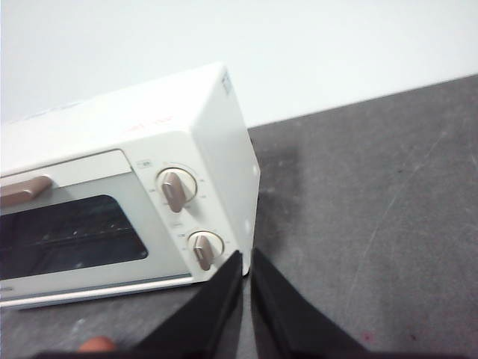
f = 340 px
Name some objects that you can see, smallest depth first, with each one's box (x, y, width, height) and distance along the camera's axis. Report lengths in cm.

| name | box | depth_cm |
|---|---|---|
| white toaster oven | [0, 64, 260, 243] | 30.2 |
| orange round object | [78, 336, 39, 16] | 32.9 |

